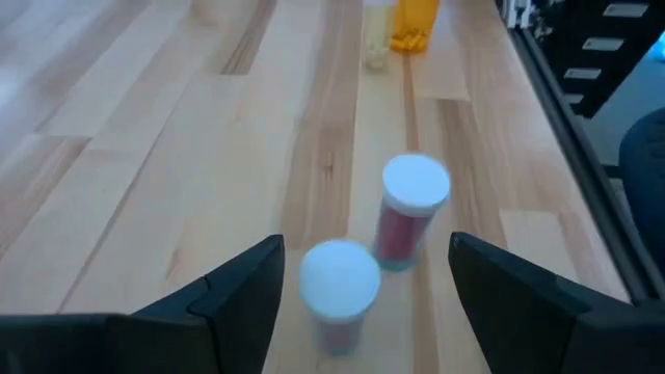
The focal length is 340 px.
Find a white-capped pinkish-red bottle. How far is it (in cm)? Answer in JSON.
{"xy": [417, 178], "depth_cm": 13.0}
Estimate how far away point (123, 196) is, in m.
0.197
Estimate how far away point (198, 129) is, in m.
0.233
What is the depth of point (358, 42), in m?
0.308
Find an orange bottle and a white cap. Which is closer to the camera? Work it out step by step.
Orange bottle: at (414, 17), depth ~ 27.4 cm
White cap: at (340, 271), depth ~ 10.5 cm
Comparison: 10.5 < 27.4
Closer to the camera: white cap
